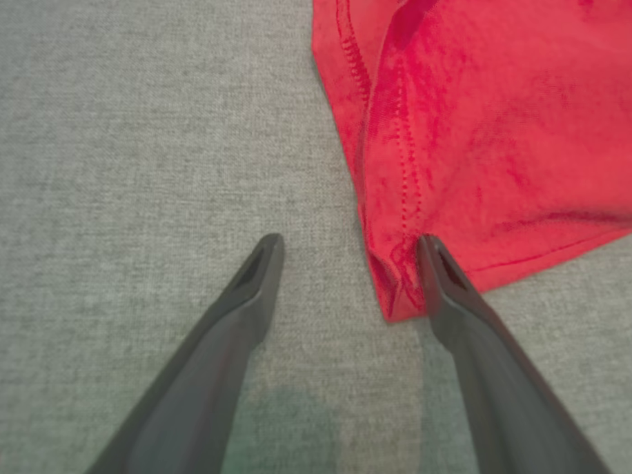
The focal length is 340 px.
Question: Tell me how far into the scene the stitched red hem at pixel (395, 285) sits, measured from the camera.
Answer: 0.093m

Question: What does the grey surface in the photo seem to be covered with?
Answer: It seems to be covered with woven fabric.

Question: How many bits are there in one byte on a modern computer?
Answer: Eight bits

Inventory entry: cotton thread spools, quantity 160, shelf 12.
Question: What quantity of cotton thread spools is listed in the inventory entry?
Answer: 160 spools

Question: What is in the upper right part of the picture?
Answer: It is a piece of red cloth with stitched edges.

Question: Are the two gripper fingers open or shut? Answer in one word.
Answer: Open

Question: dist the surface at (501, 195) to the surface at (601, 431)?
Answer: 0.071m

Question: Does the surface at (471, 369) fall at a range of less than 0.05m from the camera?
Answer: nope

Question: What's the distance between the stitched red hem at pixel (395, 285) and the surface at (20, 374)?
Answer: 0.097m

